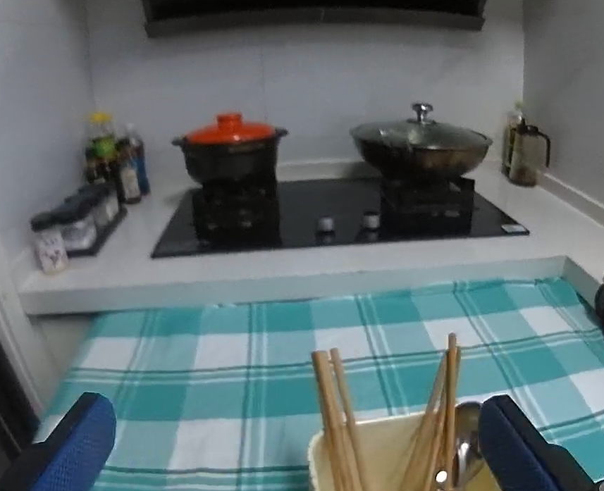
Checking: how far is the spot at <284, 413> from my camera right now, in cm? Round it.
49
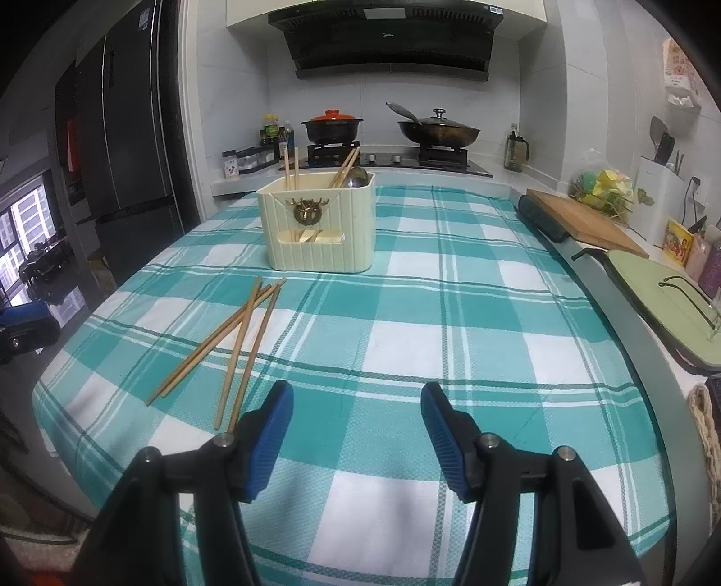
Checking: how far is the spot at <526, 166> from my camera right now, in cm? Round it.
93
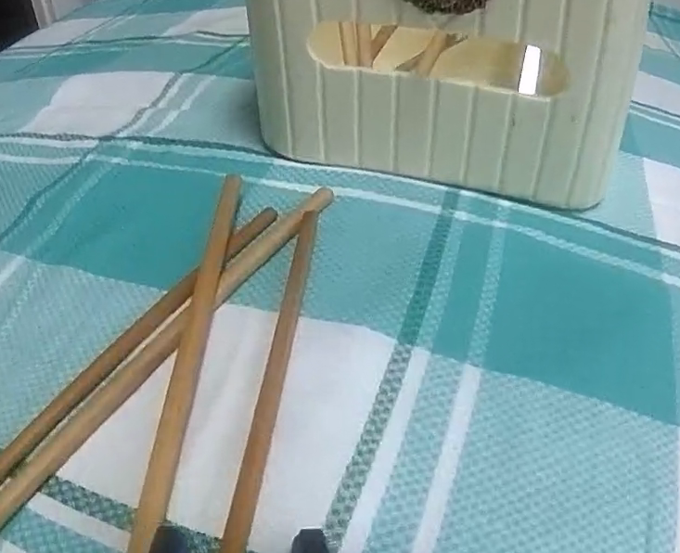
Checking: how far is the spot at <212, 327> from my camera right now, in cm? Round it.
17
